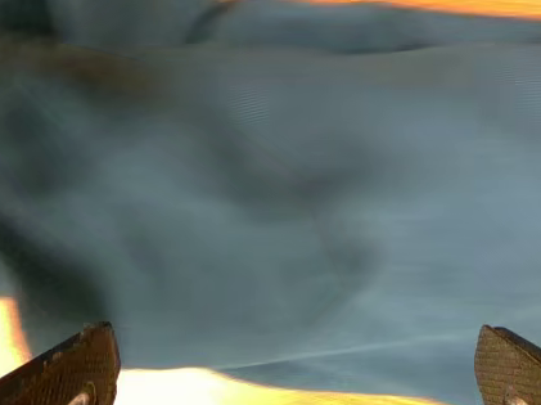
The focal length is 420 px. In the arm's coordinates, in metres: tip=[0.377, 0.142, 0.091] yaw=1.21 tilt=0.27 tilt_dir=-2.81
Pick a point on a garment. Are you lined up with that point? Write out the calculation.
Garment: pixel (354, 197)
Where the gripper would land: (346, 219)
Gap right in the picture ≈ 0.003 m
Gap up in the picture ≈ 0.011 m
Picture right, in the arm's axes = (cos(yaw), sin(yaw)) = (cos(1.21), sin(1.21)) = (0.353, 0.936)
Picture up, in the arm's axes = (-sin(yaw), cos(yaw)) = (-0.936, 0.353)
Move = gap right · picture right + gap up · picture up = 0.003 · (0.353, 0.936) + 0.011 · (-0.936, 0.353) = (-0.009, 0.007) m
Goal = tip + move = (0.377, 0.142) + (-0.009, 0.007) = (0.368, 0.149) m
Length of the move = √((-0.009)² + 0.007²) = 0.011 m
Lined up (within 0.02 m)? 0.011 < 0.02, so yes
